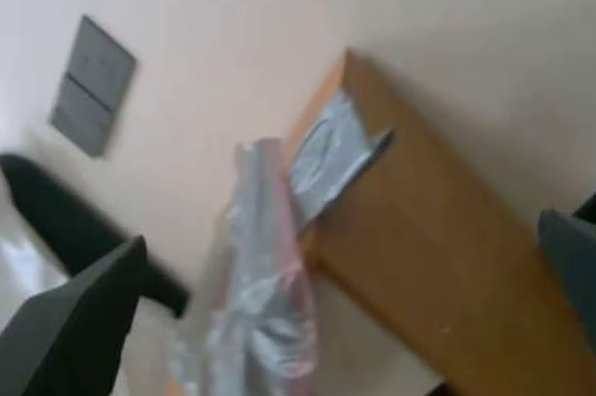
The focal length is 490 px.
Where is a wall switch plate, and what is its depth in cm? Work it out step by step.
Position in the image: (90, 86)
Edge pixels: (75, 143), (110, 36)
Size in the image = sqrt((110 - 75)^2 + (143 - 36)^2) = 113 px
True size ≈ 17.1 cm
Depth = focal length * true size / size in the image = 490 * 17.1 / 113 = 74.2 cm
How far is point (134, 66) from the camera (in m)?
0.727
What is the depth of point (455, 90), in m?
0.663
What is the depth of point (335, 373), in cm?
45.8
